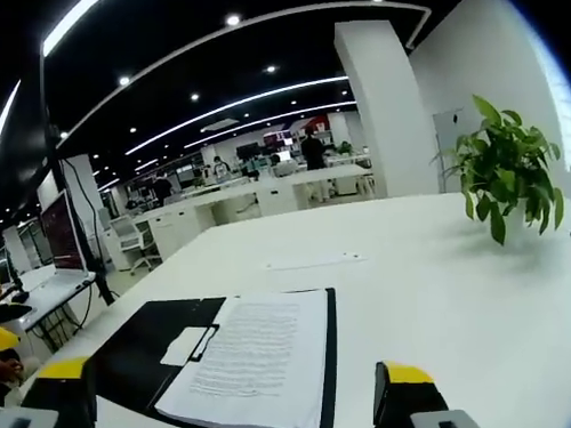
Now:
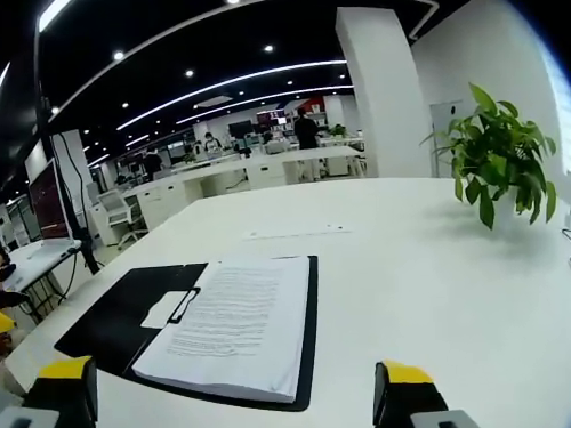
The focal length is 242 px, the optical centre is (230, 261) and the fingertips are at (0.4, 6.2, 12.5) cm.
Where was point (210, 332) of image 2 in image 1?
[232, 372]
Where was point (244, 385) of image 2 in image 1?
[268, 425]
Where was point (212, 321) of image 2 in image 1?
[234, 360]
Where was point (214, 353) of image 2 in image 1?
[237, 393]
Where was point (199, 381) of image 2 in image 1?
[223, 421]
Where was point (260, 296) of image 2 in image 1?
[280, 333]
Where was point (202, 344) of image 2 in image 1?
[225, 383]
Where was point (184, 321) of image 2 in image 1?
[205, 359]
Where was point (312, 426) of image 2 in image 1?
out of view
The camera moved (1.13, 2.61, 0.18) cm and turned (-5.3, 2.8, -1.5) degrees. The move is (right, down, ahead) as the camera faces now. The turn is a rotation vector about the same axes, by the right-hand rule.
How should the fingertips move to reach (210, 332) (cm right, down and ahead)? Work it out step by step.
Same point in image 1: (232, 372)
Lens distortion: too large to triangulate
Depth by eye ~ 32.7 cm
Right of the camera ~ -2.8 cm
Down from the camera ~ 9.9 cm
From the fingertips = (right, down, depth) - fingertips = (-2.8, 9.9, 32.7) - (0.4, 6.2, 12.5) = (-3.2, 3.7, 20.2) cm
If I closed now, would that point be between the fingertips? no
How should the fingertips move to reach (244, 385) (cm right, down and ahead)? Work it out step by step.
Same point in image 1: (268, 425)
Lens distortion: too large to triangulate
Depth by eye ~ 23.4 cm
Right of the camera ~ 1.4 cm
Down from the camera ~ 13.2 cm
From the fingertips = (right, down, depth) - fingertips = (1.4, 13.2, 23.4) - (0.4, 6.2, 12.5) = (1.0, 7.0, 10.9) cm
If I closed now, would that point be between the fingertips? no
